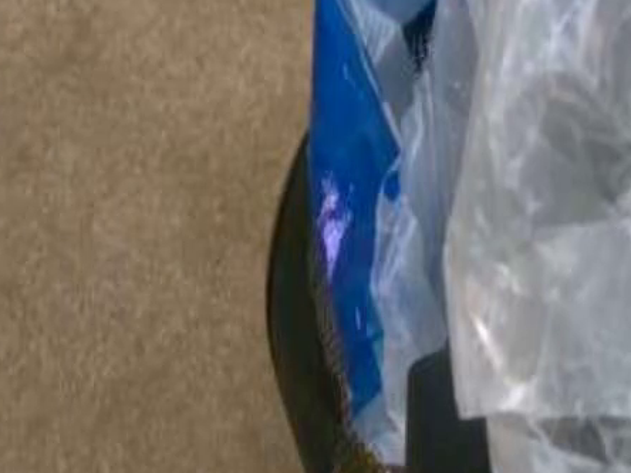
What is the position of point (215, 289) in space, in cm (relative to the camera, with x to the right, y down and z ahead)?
(-5.9, 2.5, 43.5)

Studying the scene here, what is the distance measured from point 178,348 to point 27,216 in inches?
3.88

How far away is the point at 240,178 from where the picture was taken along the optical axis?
47.0cm

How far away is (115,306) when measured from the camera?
16.33 inches

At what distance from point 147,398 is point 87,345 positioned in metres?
0.038

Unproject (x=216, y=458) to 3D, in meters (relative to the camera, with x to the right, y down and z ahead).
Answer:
(-0.055, 0.095, 0.397)

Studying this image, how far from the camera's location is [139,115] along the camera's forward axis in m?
0.467

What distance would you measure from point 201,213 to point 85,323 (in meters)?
0.086

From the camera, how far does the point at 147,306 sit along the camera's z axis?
420 mm

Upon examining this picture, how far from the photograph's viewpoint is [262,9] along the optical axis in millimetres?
536

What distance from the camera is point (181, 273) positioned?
433mm

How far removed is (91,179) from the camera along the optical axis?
0.441 meters

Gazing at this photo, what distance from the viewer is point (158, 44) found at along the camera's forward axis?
0.493 m

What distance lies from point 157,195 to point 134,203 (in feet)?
0.046

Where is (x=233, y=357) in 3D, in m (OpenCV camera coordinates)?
(-0.047, 0.055, 0.423)

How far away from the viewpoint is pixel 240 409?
1.348 ft

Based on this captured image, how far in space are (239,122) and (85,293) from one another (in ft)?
0.441

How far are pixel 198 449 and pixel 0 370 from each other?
0.104 metres
